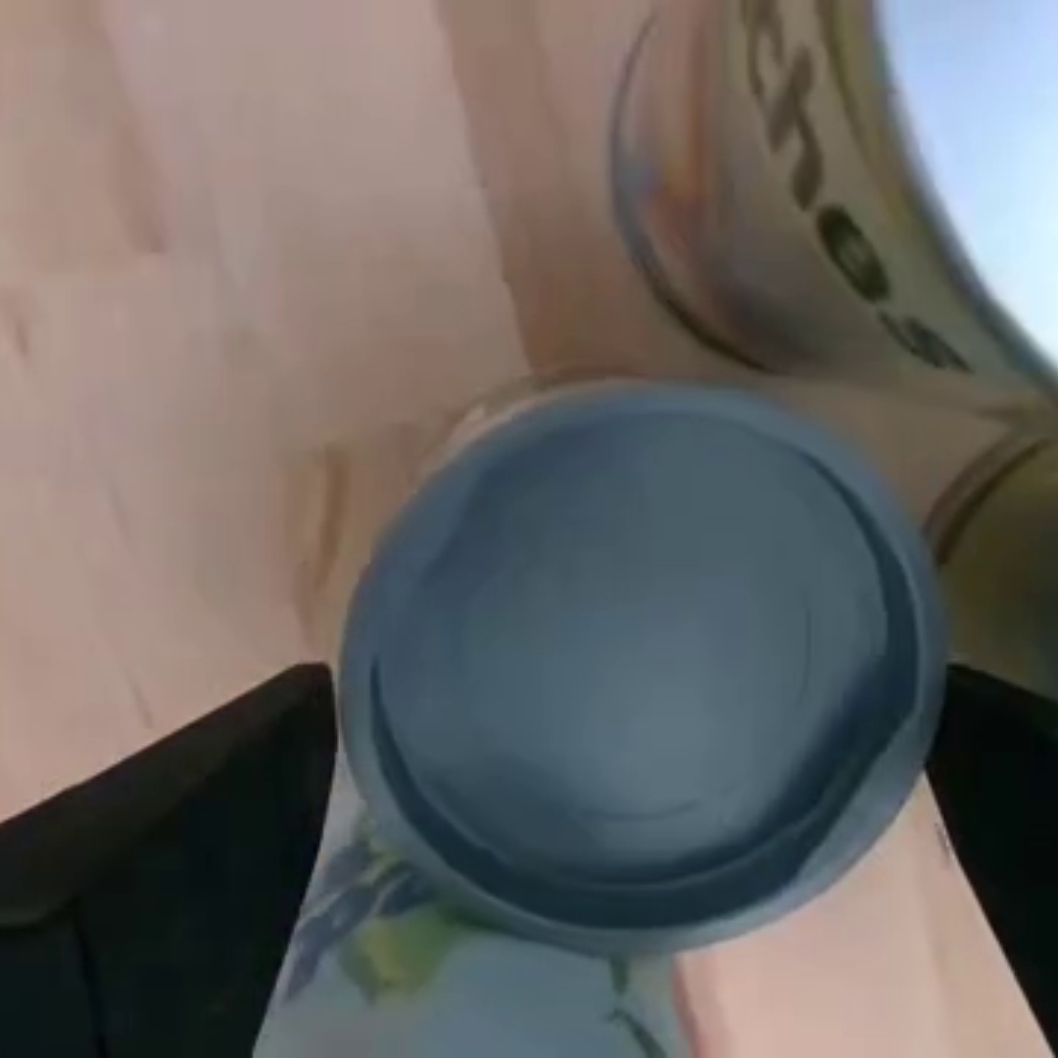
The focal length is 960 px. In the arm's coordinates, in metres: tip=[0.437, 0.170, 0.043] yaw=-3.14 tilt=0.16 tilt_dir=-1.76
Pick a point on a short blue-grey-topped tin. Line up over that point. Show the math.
Short blue-grey-topped tin: pixel (633, 662)
Spot straight below the gripper: (642, 699)
Gap right in the image ~ -0.002 m
Gap up in the image ~ 0.006 m
Image right, in the arm's axes = (cos(yaw), sin(yaw)) = (cos(-3.14), sin(-3.14)) = (-1.000, -0.002)
Image up, in the arm's axes = (-sin(yaw), cos(yaw)) = (0.002, -1.000)
Move = gap right * image right + gap up * image up = -0.002 * (-1.000, -0.002) + 0.006 * (0.002, -1.000) = (0.002, -0.006) m
Goal = tip + move = (0.437, 0.170) + (0.002, -0.006) = (0.439, 0.164) m
Length of the move = sqrt(0.002**2 + (-0.006)**2) = 0.006 m
Lined up already (within 0.02 m)? 0.006 < 0.02, so yes
